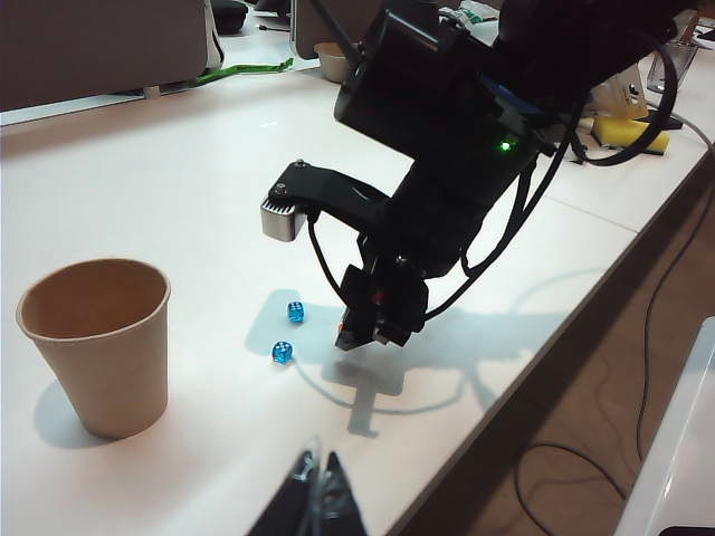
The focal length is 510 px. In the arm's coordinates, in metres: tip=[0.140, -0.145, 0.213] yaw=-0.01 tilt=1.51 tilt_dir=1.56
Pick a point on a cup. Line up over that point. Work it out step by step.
Cup: pixel (93, 317)
Where the gripper would land: below the picture
Offset right in the picture ≈ -0.160 m
Offset up in the picture ≈ 0.188 m
Picture right, in the arm's axes = (cos(yaw), sin(yaw)) = (cos(-0.01), sin(-0.01)) = (1.000, -0.010)
Picture up, in the arm's axes = (-sin(yaw), cos(yaw)) = (0.010, 1.000)
Move = offset right × picture right + offset up × picture up = -0.160 × (1.000, -0.010) + 0.188 × (0.010, 1.000) = (-0.158, 0.190) m
Goal = tip + move = (0.140, -0.145) + (-0.158, 0.190) = (-0.018, 0.045) m
Distance to move = √((-0.158)² + 0.190²) = 0.247 m
Lined up to begin with (within 0.02 m)? 0.247 ≥ 0.02, so no
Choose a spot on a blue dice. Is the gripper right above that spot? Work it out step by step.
Blue dice: pixel (282, 352)
Where the gripper would land: below the picture
Offset right in the picture ≈ -0.052 m
Offset up in the picture ≈ 0.224 m
Picture right, in the arm's axes = (cos(yaw), sin(yaw)) = (cos(-0.01), sin(-0.01)) = (1.000, -0.010)
Picture up, in the arm's axes = (-sin(yaw), cos(yaw)) = (0.010, 1.000)
Move = offset right × picture right + offset up × picture up = -0.052 × (1.000, -0.010) + 0.224 × (0.010, 1.000) = (-0.050, 0.225) m
Goal = tip + move = (0.140, -0.145) + (-0.050, 0.225) = (0.090, 0.080) m
Distance to move = √((-0.050)² + 0.225²) = 0.230 m
Lined up (within 0.02 m)? 0.230 ≥ 0.02, so no
